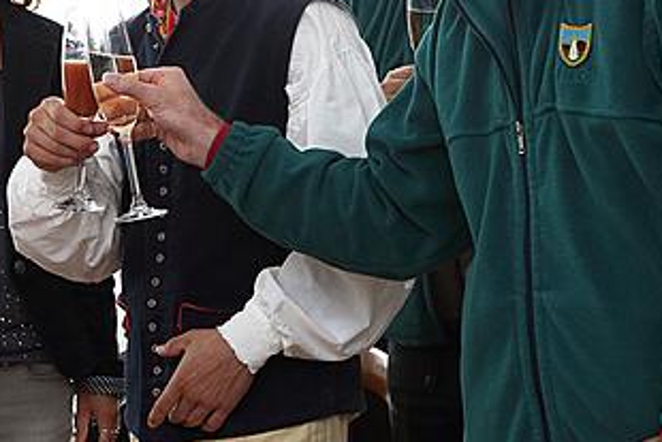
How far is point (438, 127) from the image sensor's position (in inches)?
71.8

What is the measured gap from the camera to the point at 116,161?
7.29ft

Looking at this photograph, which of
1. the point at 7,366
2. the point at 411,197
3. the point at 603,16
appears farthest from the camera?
the point at 7,366

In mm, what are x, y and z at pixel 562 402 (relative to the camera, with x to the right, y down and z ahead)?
(214, 167, 1569)

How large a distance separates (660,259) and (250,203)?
540 millimetres

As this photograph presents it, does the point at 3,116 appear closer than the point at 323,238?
No

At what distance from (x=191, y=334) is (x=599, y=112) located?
2.32 feet

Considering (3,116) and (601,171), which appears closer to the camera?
(601,171)

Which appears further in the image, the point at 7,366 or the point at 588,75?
the point at 7,366

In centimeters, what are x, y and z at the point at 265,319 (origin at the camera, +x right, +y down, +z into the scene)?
(-8, 12, 200)

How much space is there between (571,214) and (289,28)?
2.14 ft

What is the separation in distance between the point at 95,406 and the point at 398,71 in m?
0.79

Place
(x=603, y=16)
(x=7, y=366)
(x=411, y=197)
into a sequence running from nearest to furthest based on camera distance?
(x=603, y=16) → (x=411, y=197) → (x=7, y=366)

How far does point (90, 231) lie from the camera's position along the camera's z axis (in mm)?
2197

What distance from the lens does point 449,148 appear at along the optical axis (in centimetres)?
171

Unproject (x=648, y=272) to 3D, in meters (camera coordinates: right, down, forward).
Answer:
(0.29, 0.05, 1.53)

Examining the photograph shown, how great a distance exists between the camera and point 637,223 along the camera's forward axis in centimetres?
152

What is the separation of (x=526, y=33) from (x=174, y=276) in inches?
27.4

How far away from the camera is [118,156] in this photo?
2.19 m

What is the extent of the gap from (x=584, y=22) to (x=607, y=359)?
309 millimetres

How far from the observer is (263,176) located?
1888 mm

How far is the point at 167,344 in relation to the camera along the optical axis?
205cm

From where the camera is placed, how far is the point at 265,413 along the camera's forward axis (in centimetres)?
207
